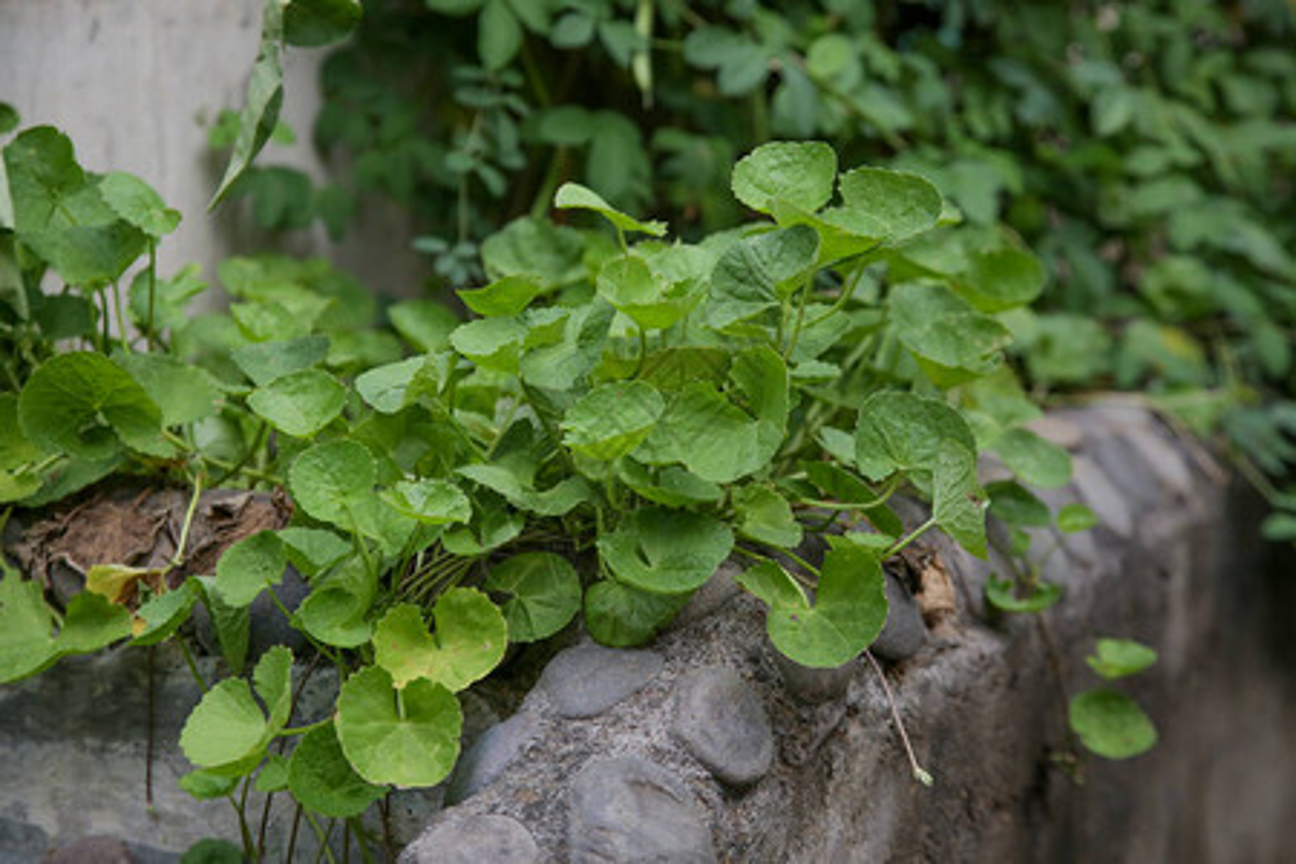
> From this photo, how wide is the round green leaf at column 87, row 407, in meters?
Around 0.071 meters, I'd say.
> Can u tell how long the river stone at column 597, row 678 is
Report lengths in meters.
It's 0.059 meters long.
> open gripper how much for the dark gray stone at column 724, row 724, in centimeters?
Approximately 4.1 centimeters.
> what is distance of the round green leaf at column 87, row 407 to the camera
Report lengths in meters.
Somewhere near 1.011 meters.
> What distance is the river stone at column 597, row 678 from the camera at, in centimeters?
Roughly 95.3 centimeters.
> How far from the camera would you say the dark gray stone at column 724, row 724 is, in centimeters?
Its depth is about 93.8 centimeters.
